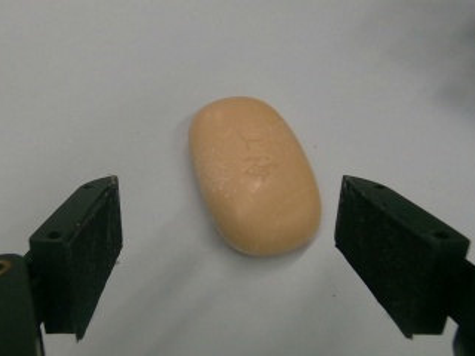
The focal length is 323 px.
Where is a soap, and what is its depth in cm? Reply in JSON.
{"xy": [252, 174], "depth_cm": 15.4}
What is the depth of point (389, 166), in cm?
18.7
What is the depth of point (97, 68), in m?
0.220
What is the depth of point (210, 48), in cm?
23.1
